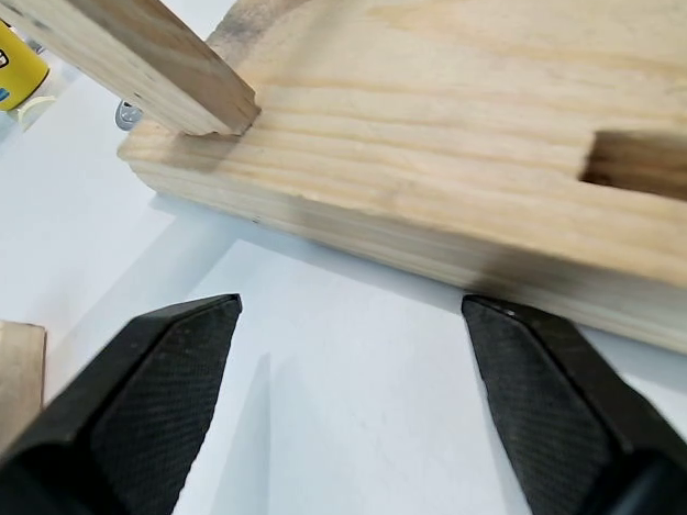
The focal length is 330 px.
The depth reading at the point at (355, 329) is 10.8 centimeters.
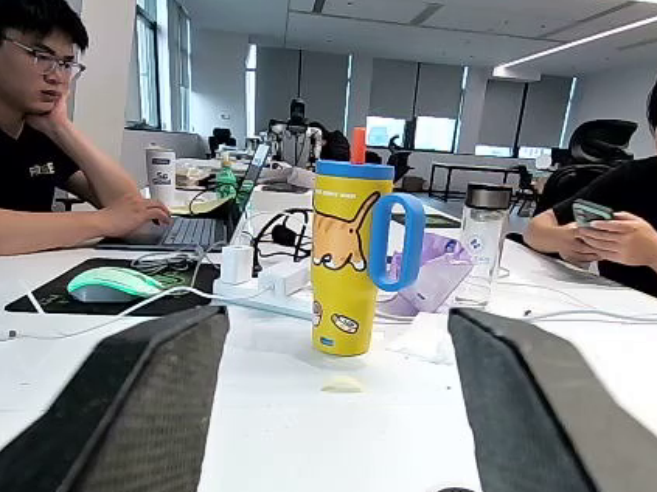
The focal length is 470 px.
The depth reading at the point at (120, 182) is 124.0 centimeters.
